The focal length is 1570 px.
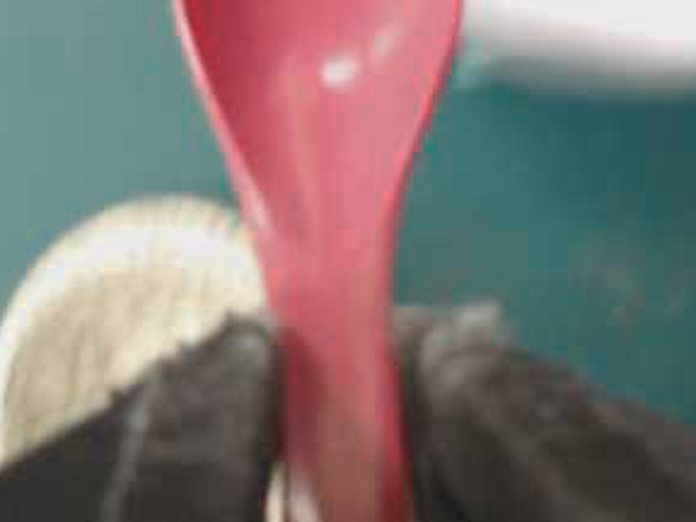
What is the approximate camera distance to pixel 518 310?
309mm

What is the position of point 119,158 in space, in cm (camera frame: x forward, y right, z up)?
(33.2, -4.8, 2.2)

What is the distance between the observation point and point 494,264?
0.314 m

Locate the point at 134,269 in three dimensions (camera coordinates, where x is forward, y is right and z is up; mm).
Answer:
(295, -40, -2)

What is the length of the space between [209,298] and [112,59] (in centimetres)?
7.4

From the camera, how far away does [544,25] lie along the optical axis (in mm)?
322

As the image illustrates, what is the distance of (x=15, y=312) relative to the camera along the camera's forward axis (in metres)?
0.287

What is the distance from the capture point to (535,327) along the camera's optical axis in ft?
1.008

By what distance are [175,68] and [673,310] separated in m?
0.117

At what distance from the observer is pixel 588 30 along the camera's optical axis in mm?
324

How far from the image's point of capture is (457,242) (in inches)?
12.45

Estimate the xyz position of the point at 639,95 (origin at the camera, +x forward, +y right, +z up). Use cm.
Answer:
(32.7, 5.9, 3.4)

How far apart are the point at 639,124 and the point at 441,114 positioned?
0.040 metres

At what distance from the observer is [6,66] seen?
345 millimetres

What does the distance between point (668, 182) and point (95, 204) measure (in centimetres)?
11.6

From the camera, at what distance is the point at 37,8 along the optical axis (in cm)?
35.1

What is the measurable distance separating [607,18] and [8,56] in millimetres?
130
